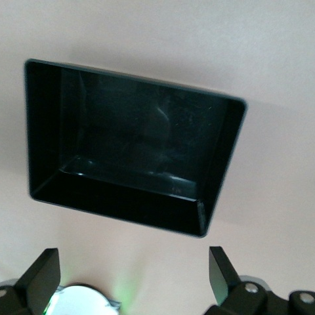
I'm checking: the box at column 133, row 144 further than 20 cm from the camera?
Yes
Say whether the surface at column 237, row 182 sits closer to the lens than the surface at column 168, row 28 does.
No
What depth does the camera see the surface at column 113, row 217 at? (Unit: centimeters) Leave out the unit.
44.8
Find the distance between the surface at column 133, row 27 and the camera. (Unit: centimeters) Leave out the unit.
41.6
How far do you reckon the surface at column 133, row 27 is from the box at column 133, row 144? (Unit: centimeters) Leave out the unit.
20.5
